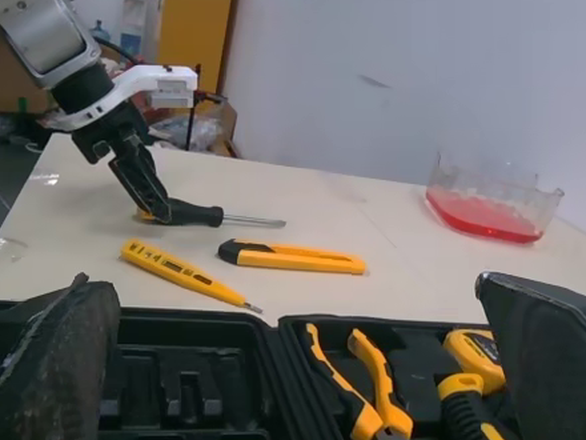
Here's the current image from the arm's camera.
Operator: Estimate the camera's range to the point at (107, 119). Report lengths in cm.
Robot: 43.4 cm
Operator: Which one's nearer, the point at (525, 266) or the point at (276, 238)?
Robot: The point at (276, 238)
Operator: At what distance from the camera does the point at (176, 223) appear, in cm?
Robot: 51.5 cm
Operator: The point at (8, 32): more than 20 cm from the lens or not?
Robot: Yes
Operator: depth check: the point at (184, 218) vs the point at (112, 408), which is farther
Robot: The point at (184, 218)
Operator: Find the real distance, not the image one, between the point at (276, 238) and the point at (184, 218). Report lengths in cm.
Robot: 10.0 cm
